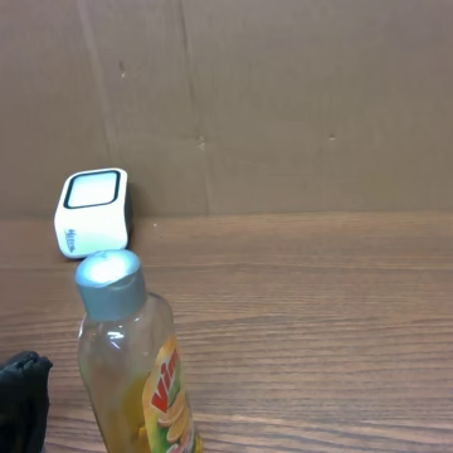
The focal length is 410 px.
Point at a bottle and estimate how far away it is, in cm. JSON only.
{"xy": [130, 363], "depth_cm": 20.2}
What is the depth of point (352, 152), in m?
0.591
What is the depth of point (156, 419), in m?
0.215
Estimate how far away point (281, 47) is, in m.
0.542
